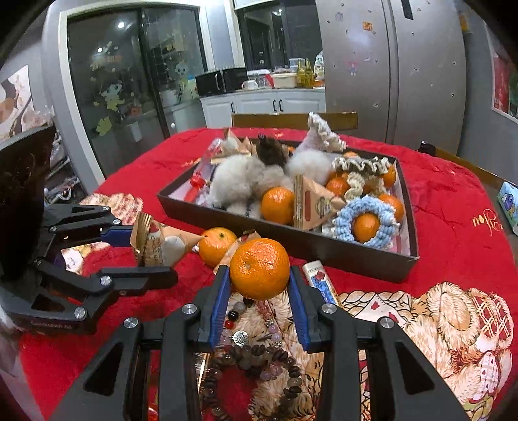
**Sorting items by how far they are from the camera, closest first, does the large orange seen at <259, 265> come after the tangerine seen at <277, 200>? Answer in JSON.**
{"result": "no"}

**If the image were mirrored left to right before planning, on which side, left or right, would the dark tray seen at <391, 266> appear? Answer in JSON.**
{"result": "left"}

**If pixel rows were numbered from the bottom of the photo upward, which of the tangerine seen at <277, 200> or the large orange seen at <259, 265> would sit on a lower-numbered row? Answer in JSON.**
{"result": "the large orange"}

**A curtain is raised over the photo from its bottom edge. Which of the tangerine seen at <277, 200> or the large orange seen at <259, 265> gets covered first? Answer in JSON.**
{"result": "the large orange"}

